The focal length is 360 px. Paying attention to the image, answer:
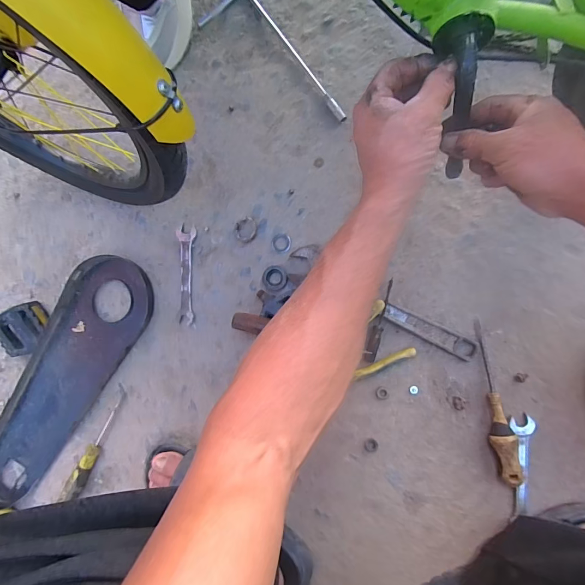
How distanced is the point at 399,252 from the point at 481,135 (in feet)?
0.759

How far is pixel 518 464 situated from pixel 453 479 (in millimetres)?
89

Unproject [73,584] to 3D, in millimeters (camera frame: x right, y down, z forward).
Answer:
(-126, 168, 208)

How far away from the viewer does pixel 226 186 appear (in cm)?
57.4

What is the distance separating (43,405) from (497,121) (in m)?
0.747

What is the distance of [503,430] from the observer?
0.491 metres

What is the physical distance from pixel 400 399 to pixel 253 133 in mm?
465

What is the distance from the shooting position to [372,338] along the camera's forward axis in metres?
0.517

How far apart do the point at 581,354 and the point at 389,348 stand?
253 mm

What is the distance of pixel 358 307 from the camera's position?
300 millimetres

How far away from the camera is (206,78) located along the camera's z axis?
589 mm

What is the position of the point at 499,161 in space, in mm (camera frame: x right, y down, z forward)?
(176, -111, 306)

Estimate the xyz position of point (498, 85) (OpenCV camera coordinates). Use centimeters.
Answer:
(29.6, -29.6, 51.7)

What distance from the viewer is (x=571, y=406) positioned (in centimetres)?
49.0

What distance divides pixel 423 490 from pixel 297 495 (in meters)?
0.182

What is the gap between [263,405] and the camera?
0.268 meters

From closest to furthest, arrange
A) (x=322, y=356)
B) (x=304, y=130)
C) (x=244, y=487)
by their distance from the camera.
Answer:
1. (x=244, y=487)
2. (x=322, y=356)
3. (x=304, y=130)

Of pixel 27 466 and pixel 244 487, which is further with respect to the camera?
pixel 27 466

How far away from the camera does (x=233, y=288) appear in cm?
56.5

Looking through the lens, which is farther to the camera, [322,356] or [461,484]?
[461,484]

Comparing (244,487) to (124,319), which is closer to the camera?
(244,487)

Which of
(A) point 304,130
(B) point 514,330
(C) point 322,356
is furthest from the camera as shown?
(A) point 304,130

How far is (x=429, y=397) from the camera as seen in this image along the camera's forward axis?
1.698 ft
